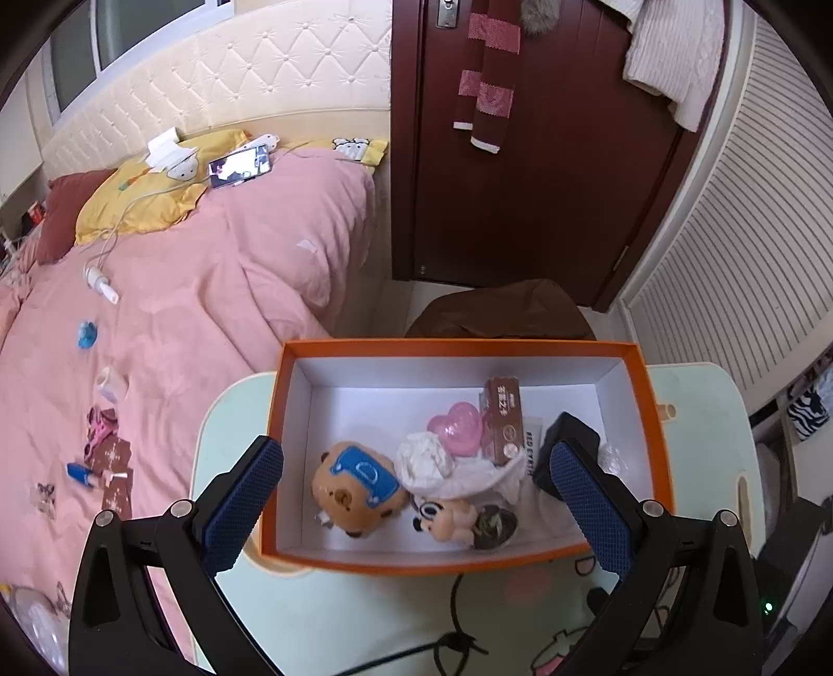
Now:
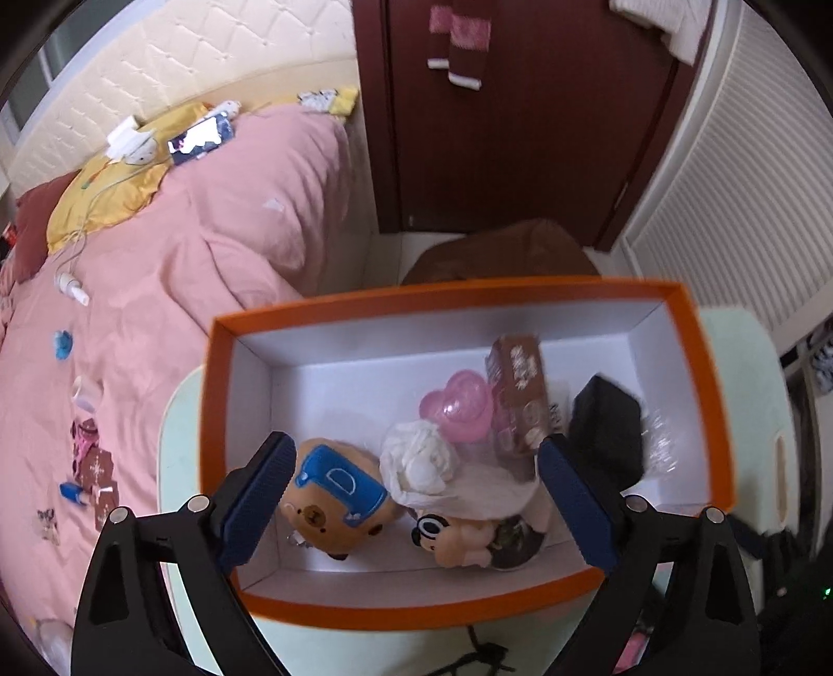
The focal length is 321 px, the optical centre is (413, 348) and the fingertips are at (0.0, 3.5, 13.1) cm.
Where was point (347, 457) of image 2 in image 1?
[371, 456]
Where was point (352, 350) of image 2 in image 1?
[378, 379]
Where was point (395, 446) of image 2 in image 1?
[405, 449]
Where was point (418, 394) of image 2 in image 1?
[426, 416]
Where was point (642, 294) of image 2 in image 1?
[606, 353]
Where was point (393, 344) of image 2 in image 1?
[409, 378]
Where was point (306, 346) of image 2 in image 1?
[344, 372]
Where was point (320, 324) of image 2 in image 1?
[356, 357]
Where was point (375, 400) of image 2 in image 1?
[391, 418]
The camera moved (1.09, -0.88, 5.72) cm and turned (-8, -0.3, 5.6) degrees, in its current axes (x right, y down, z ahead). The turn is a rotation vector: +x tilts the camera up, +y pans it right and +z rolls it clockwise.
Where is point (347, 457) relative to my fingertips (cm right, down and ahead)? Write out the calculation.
In image 1: (371, 456)
Lens distortion: small
Without the rotation = (371, 456) rotated by (8, 0.3, -5.6) degrees = (382, 411)
Shift in y = 411 - 457 = -46 px
Pixels from centre = 411 - 348 = 63 px
Depth = (focal length * move down - pixels from centre * move ahead) / shift = (321 * (-0.88) - 63 * 5.72) / (-46) = (-282.48 - 360.36) / (-46) = -642.84 / (-46) = 14.0 cm
Right of the camera ~ -3.1 cm
Down from the camera ~ 5.1 cm
From the fingertips = (right, down, depth) - fingertips = (-3.1, 5.1, 14.0) - (0.0, 3.5, 13.1) = (-3.1, 1.6, 0.9) cm
Would the fingertips close on that exact spot? no
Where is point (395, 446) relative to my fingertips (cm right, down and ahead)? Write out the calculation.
In image 1: (405, 449)
Lens distortion: small
Without the rotation = (405, 449) rotated by (8, 0.3, -5.6) degrees = (414, 402)
Shift in y = 402 - 446 = -44 px
Pixels from centre = 402 - 348 = 54 px
Depth = (focal length * move down - pixels from centre * move ahead) / shift = (321 * (-0.88) - 54 * 5.72) / (-44) = (-282.48 - 308.88) / (-44) = -591.36 / (-44) = 13.4 cm
Right of the camera ~ -0.8 cm
Down from the camera ~ 4.3 cm
From the fingertips = (right, down, depth) - fingertips = (-0.8, 4.3, 13.4) - (0.0, 3.5, 13.1) = (-0.8, 0.8, 0.3) cm
Would the fingertips close on that exact spot? yes
